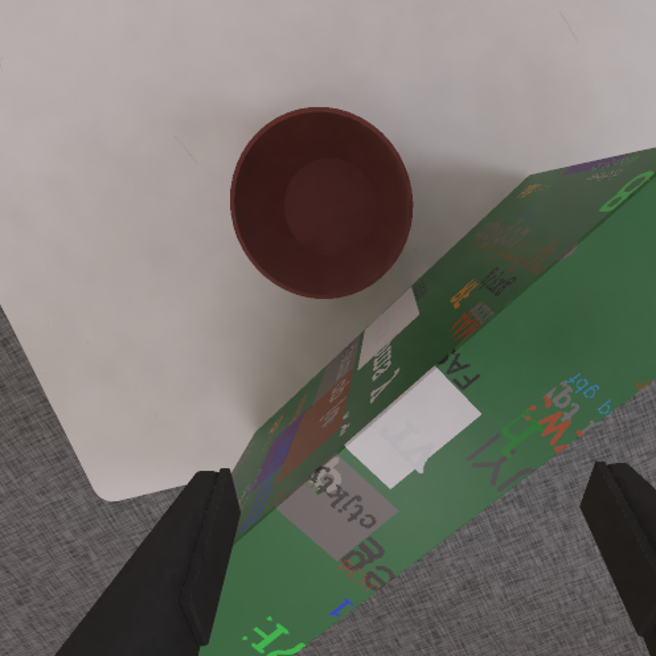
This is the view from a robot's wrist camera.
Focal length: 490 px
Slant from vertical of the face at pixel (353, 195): 90°
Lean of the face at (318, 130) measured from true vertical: 22°
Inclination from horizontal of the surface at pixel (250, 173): 76°
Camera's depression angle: 75°
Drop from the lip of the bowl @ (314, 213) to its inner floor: 4.4 cm
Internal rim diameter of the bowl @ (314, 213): 9.0 cm
